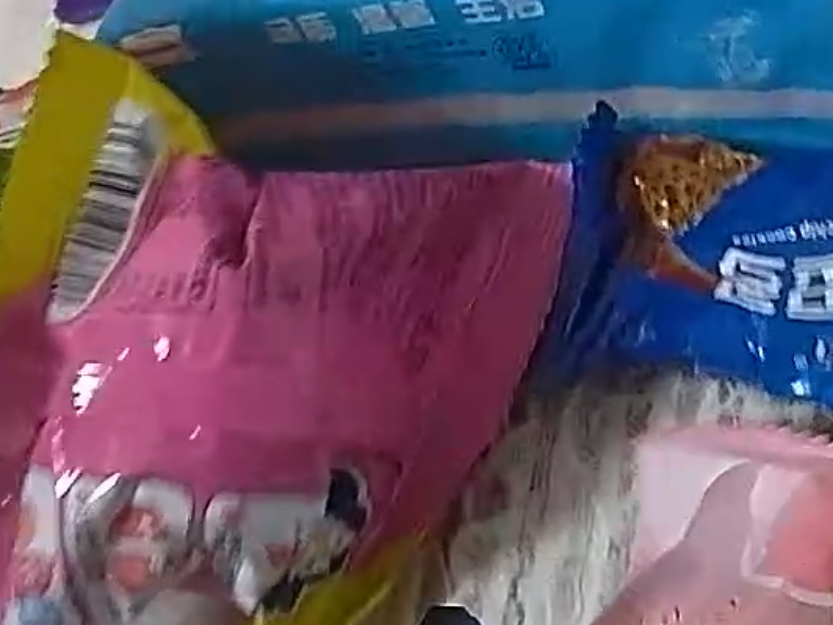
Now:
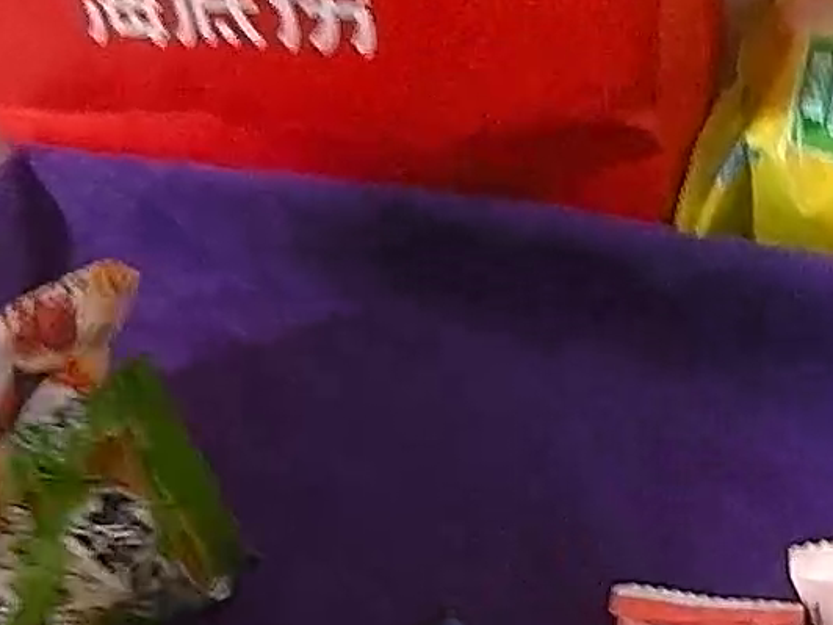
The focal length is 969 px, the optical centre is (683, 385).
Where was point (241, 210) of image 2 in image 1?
out of view
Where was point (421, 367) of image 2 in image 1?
out of view
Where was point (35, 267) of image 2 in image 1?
out of view
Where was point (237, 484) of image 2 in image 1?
out of view
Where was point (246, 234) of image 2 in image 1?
out of view
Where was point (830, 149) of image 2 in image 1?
out of view
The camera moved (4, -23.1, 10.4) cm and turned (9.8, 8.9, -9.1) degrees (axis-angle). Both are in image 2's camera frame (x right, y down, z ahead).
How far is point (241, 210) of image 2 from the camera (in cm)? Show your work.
Same point in image 1: out of view, so can't triangulate
Depth by eye ≈ 23.8 cm
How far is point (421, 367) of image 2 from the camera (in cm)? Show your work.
Same point in image 1: out of view, so can't triangulate
Depth by eye ≈ 23.6 cm
